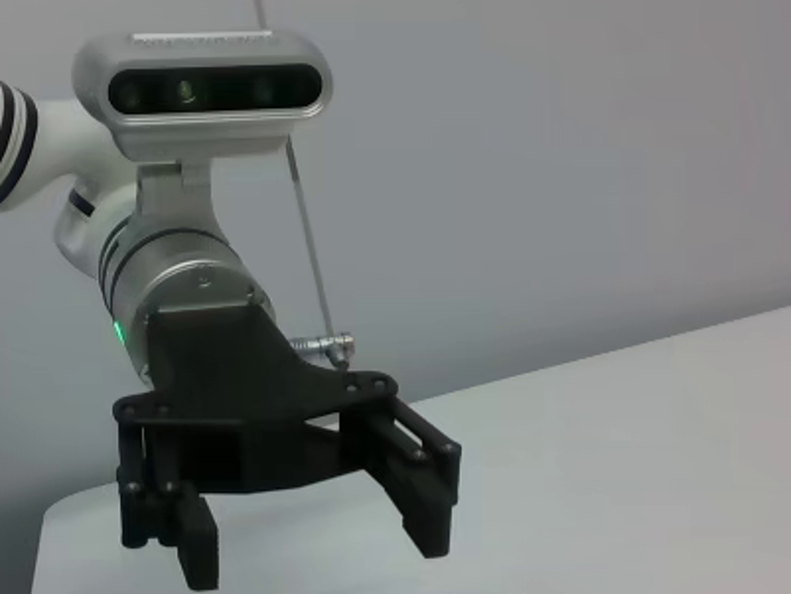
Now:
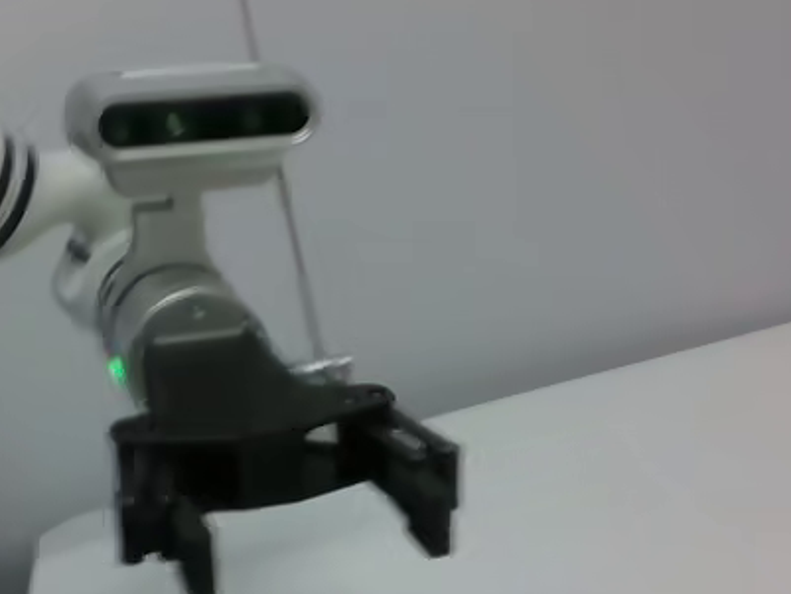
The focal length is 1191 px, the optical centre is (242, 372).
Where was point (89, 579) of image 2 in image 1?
[95, 546]
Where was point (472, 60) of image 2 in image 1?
[485, 20]
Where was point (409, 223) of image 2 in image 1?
[420, 189]
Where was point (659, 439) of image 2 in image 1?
[674, 408]
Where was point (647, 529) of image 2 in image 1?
[661, 499]
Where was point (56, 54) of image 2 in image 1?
[59, 14]
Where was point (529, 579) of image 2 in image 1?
[539, 549]
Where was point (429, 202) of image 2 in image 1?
[440, 167]
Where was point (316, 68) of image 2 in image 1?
[325, 28]
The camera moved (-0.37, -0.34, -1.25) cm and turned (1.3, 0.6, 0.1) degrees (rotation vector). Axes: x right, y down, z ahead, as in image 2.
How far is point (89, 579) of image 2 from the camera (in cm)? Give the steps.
Same point in image 1: (95, 546)
Lens distortion: small
Without the rotation = (95, 546) rotated by (-1.3, -0.6, -0.1) degrees = (82, 574)
Disparity in x = 82 − 89 = -7 px, too small to triangulate
Depth by eye ≈ 71.5 cm
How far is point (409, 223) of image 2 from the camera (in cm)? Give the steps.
Same point in image 1: (420, 189)
Lens distortion: small
Without the rotation = (420, 189) rotated by (-1.3, -0.6, -0.1) degrees = (406, 217)
Disparity in y = 217 − 223 = -6 px, too small to triangulate
Depth by eye ≈ 86.8 cm
